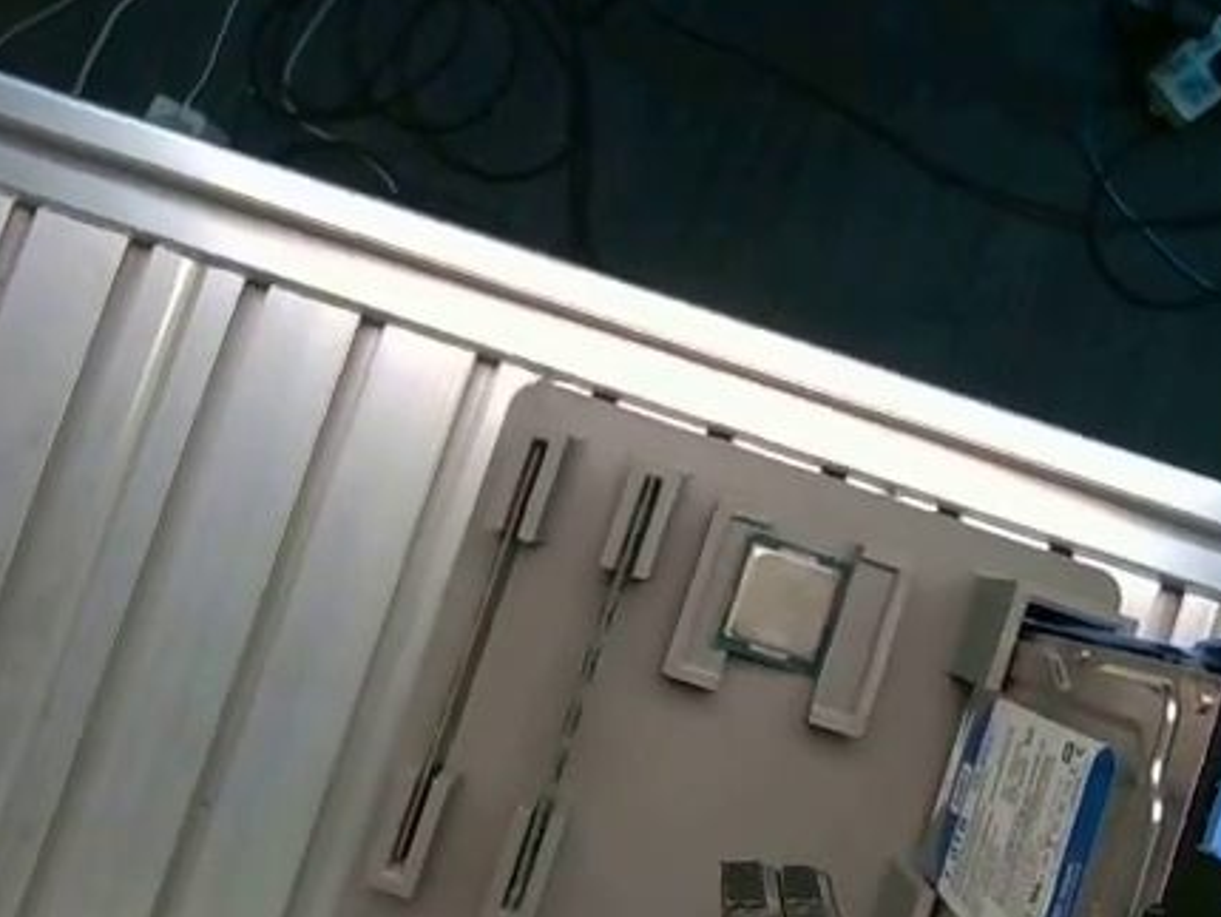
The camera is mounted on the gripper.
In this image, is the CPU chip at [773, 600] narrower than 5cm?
Yes

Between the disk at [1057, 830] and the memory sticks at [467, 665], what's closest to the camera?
Pretty sure it's the disk.

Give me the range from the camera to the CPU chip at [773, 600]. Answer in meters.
The camera is 0.350m from the CPU chip at [773, 600].

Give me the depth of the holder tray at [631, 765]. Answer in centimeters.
It's 35.5cm away.

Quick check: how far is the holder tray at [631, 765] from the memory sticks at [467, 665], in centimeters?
Somewhere around 6.1cm.

